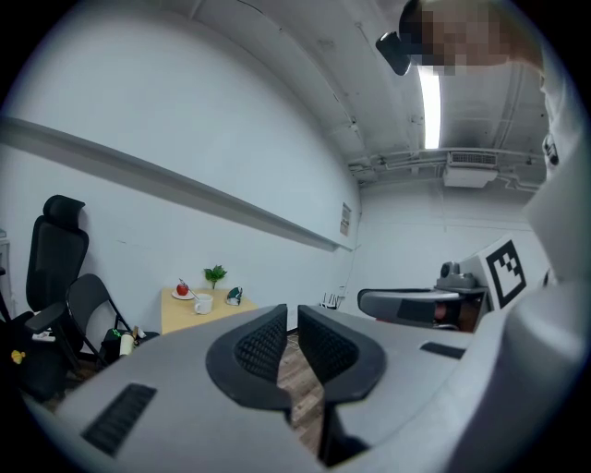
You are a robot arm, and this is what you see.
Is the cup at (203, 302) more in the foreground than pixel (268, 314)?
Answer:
No
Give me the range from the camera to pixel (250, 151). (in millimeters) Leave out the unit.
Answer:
1070
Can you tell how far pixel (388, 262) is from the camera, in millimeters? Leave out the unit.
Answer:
2491
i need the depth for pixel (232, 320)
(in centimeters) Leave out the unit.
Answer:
8.0
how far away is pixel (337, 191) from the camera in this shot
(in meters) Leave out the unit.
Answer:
2.309
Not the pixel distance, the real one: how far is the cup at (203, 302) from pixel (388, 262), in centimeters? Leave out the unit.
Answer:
301.3
